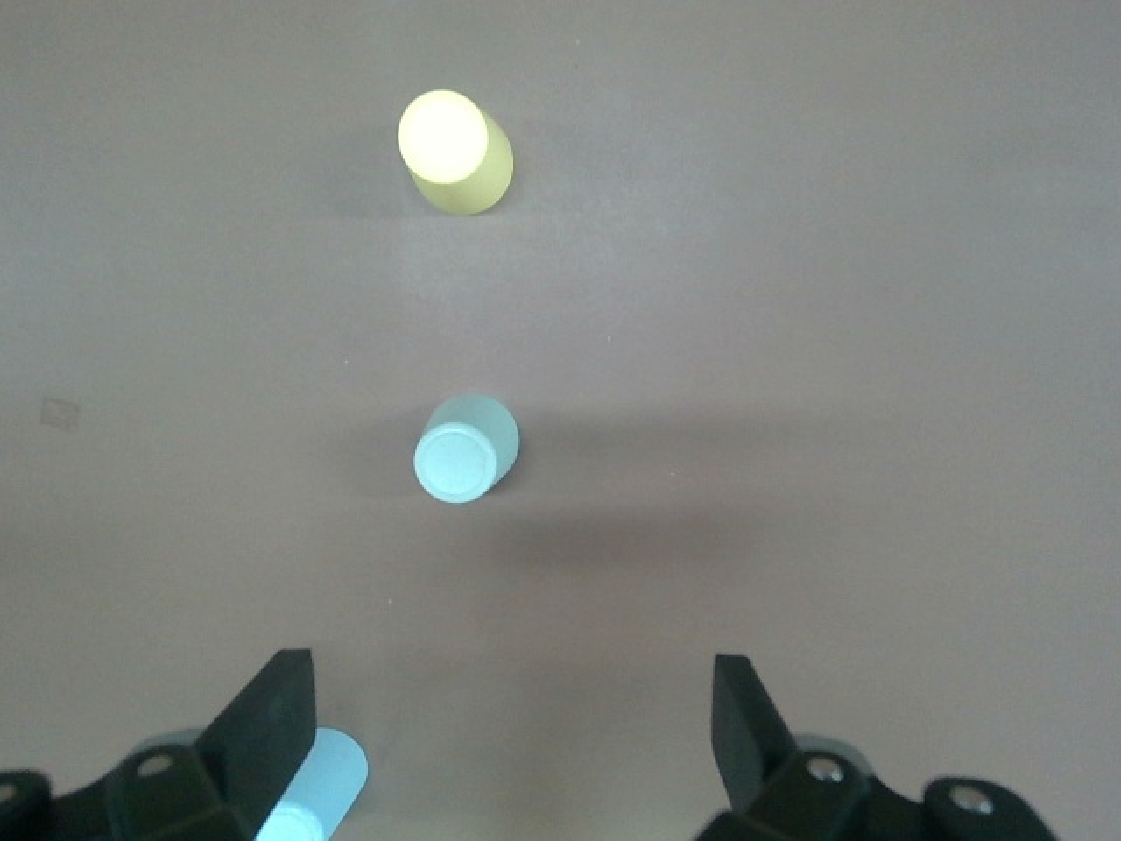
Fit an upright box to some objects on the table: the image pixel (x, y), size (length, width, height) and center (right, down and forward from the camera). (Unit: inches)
1. yellow cup: [454, 153]; [2.6, 2.5, 3.4]; [-2.6, -7.1, 18.3] in
2. light blue cup: [468, 444]; [2.6, 2.5, 3.2]; [-2.6, 0.6, 19.6] in

